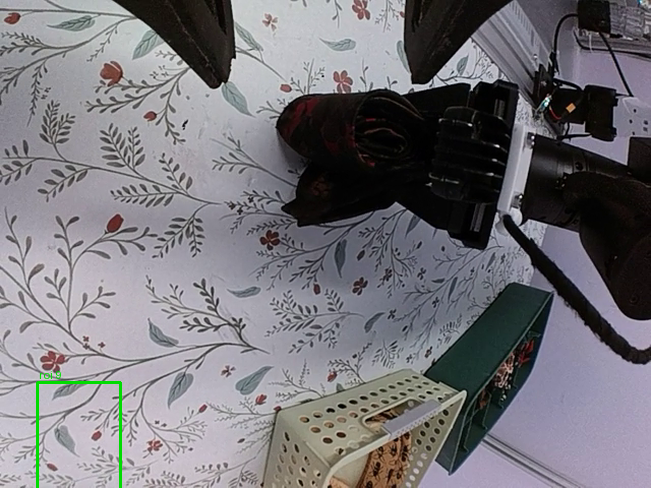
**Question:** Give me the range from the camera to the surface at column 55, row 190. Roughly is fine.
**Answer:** 14 cm

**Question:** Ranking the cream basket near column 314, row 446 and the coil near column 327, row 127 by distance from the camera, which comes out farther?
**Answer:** the cream basket

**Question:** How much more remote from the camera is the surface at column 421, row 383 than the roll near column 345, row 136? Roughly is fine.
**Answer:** 19 cm

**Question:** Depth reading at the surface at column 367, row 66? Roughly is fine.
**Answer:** 24 cm

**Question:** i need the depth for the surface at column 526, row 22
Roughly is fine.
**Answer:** 38 cm

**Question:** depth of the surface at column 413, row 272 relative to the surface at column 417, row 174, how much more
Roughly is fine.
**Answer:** 16 cm

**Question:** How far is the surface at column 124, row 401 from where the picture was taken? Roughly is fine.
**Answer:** 19 cm

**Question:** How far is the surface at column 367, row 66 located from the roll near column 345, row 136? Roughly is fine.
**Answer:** 10 cm

